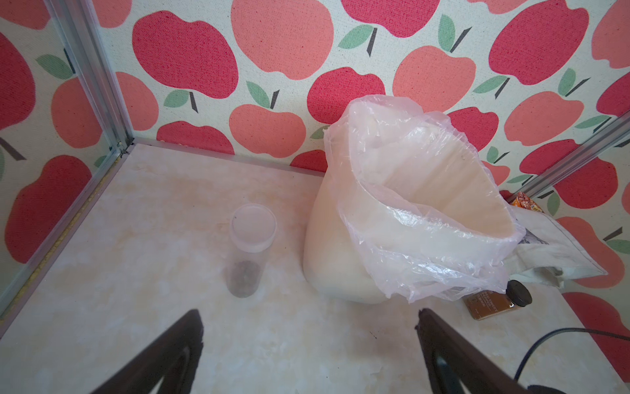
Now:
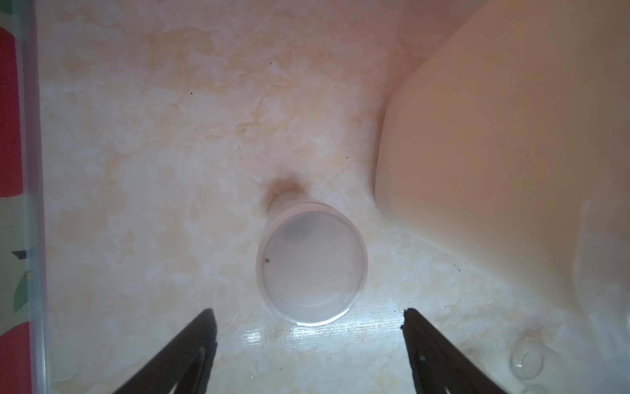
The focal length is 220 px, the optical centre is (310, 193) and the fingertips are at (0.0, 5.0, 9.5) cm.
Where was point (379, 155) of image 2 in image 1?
[304, 244]
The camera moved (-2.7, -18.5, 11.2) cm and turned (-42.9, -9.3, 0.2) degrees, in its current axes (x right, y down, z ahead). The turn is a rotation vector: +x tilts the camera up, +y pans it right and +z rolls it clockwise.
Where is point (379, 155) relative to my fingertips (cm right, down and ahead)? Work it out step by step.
Match in image 1: (304, 244)
Lens distortion: small, but non-square pixels can throw off triangulation
Estimated depth ≈ 27.1 cm
Right of the camera ≈ 8.5 cm
Down from the camera ≈ -4.3 cm
From the fingertips = (right, down, depth) - fingertips = (8.5, -4.3, 27.1) - (0.0, 5.0, 9.5) = (8.5, -9.3, 17.6) cm
Would closing now pinch that exact spot? no
